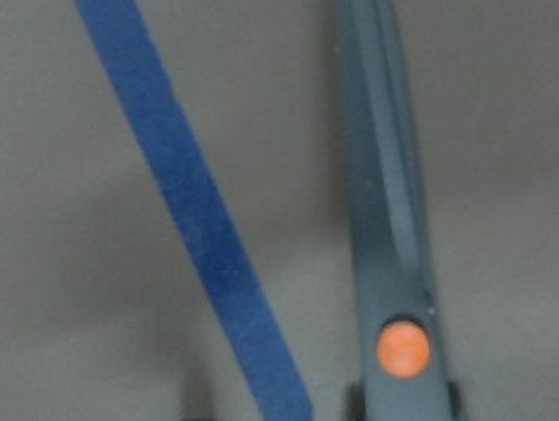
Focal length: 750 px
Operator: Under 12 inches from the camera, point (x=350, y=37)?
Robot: Yes
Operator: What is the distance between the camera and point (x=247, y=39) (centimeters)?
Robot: Approx. 13.7 centimeters
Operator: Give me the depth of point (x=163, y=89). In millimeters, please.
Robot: Approx. 140 millimeters
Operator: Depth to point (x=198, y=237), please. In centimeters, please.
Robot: Approx. 14.5 centimeters
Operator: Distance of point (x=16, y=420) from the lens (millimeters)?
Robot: Approx. 155 millimeters
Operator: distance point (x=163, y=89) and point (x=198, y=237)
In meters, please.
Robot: Approx. 0.028 meters
